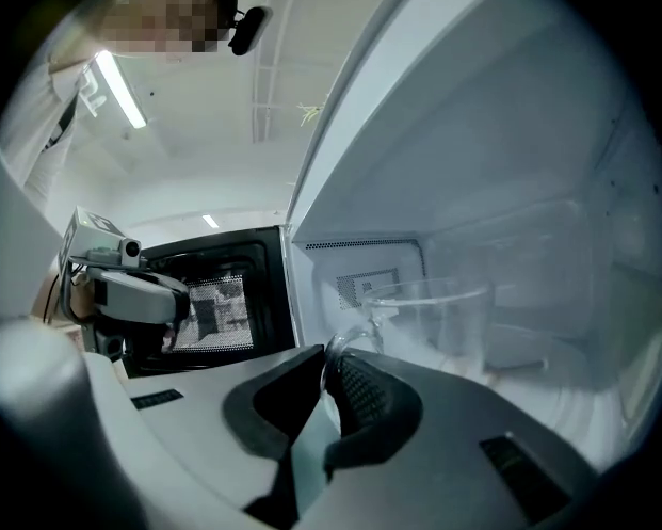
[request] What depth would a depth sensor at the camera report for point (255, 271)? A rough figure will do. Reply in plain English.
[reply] The estimated depth of point (255, 271) from the camera is 219 mm.
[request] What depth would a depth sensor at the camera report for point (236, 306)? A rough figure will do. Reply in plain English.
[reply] The estimated depth of point (236, 306) from the camera is 217 mm.
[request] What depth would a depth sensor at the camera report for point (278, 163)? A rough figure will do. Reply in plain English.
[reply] The estimated depth of point (278, 163) from the camera is 2338 mm.
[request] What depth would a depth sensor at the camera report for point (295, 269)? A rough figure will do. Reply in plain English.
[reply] The estimated depth of point (295, 269) from the camera is 222 mm.
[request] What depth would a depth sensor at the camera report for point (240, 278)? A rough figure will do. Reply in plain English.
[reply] The estimated depth of point (240, 278) from the camera is 217 mm.
